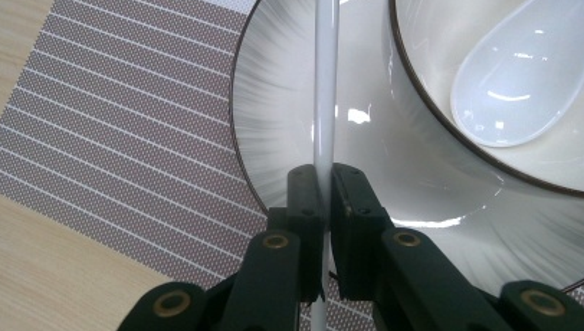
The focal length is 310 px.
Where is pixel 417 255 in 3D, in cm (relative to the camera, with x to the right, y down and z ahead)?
(2.6, 1.8, 6.4)

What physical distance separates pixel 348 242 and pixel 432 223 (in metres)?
0.09

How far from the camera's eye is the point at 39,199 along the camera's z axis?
0.18m

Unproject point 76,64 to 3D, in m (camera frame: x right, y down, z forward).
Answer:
(-0.131, -0.062, 0.190)

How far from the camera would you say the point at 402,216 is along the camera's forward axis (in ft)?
0.49

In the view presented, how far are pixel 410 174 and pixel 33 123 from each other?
0.723ft

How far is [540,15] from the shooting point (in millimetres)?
115

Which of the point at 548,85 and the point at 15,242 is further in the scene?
the point at 15,242

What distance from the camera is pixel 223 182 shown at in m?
0.17

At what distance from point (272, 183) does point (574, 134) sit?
12.4cm

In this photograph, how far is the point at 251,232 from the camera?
167 millimetres

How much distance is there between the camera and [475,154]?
84 mm

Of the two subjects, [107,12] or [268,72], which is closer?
[268,72]

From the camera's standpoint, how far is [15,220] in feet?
0.61

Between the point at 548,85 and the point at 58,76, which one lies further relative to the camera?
the point at 58,76

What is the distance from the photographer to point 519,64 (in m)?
0.12

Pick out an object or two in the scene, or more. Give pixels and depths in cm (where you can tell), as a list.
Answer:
- white spoon (521, 81): 12.2 cm
- plate (278, 117): 15.6 cm
- bowl (422, 81)

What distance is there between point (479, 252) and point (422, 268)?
0.10 m
